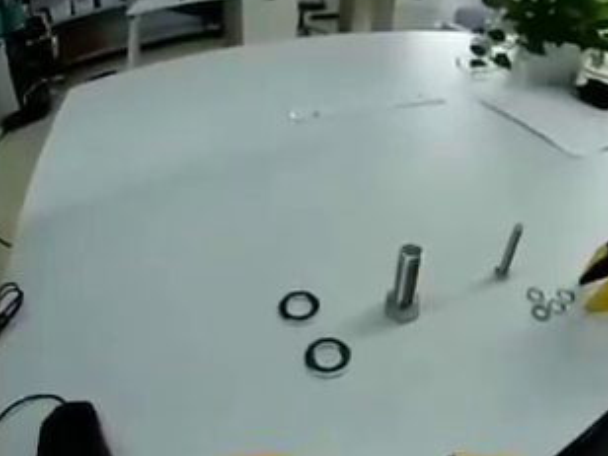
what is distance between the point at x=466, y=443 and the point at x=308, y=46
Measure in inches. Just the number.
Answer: 42.2
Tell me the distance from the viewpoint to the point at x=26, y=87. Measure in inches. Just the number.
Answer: 139.6
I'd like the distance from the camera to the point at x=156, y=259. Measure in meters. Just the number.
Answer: 0.419
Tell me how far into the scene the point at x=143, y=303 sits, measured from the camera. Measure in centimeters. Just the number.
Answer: 37.2
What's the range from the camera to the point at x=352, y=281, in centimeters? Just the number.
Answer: 38.0
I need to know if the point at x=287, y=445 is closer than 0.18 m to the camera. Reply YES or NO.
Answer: NO
